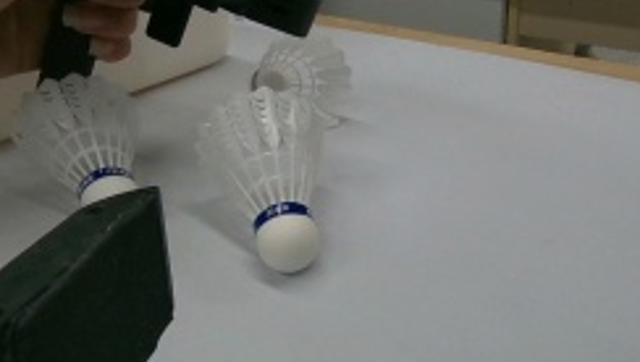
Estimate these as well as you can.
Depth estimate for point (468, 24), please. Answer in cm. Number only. 155.5
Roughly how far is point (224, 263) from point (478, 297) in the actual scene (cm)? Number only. 10.8
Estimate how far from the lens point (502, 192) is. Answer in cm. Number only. 27.9
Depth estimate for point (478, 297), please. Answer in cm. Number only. 21.7
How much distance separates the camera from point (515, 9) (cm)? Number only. 147.3
